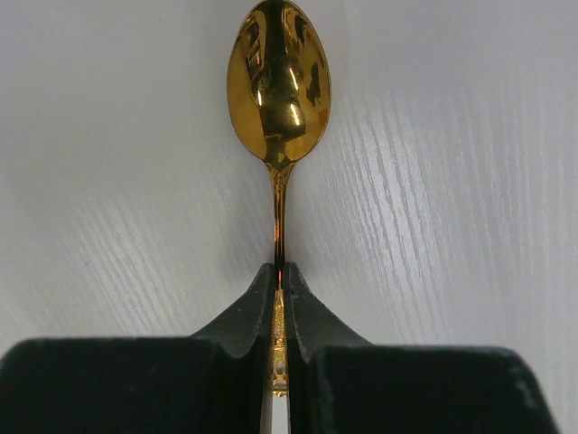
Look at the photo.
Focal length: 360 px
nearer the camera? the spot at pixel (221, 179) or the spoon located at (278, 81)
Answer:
the spoon located at (278, 81)
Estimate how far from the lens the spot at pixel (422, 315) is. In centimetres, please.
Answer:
around 16.1 centimeters
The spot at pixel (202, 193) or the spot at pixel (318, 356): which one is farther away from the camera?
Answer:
the spot at pixel (202, 193)
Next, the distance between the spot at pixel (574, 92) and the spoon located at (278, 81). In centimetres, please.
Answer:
around 11.0 centimeters
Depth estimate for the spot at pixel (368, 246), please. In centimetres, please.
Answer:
around 15.0 centimeters
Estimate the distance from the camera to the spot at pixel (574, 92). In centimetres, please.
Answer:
around 12.9 centimeters
